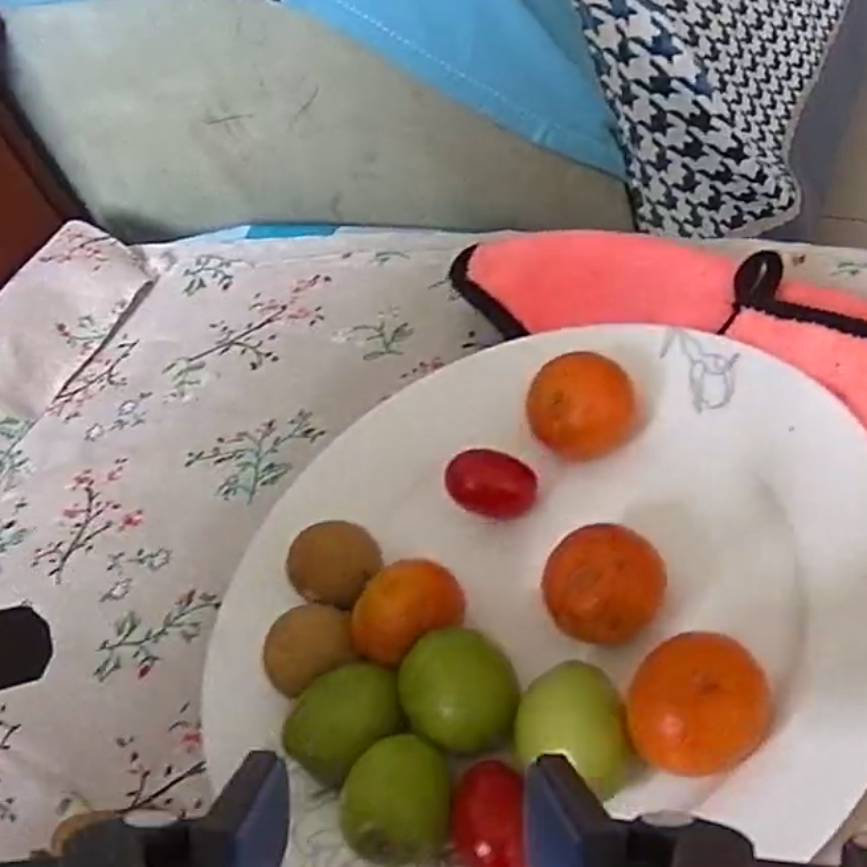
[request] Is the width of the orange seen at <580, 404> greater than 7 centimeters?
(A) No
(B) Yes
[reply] (A)
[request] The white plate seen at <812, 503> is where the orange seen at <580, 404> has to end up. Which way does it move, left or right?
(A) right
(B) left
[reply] (A)
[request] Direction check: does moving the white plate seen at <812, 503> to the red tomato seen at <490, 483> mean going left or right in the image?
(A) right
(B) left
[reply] (B)
